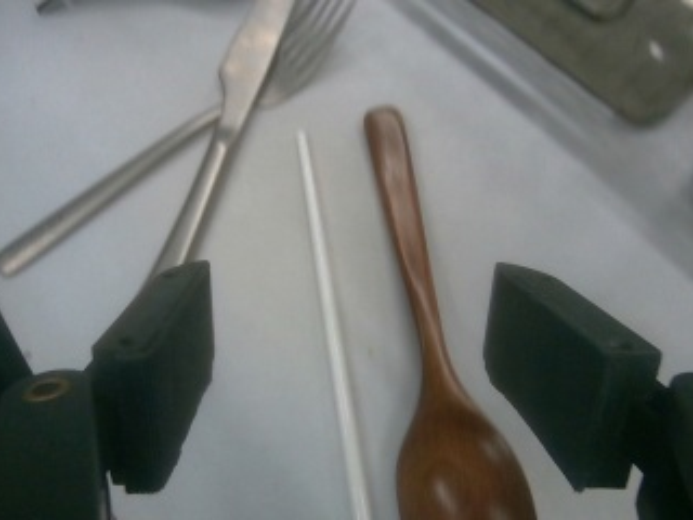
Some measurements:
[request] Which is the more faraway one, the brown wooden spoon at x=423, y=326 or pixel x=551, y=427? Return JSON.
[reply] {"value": "brown wooden spoon at x=423, y=326"}
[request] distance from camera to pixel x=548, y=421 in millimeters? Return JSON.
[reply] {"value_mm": 83}
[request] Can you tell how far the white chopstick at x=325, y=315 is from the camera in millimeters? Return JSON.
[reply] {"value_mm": 181}
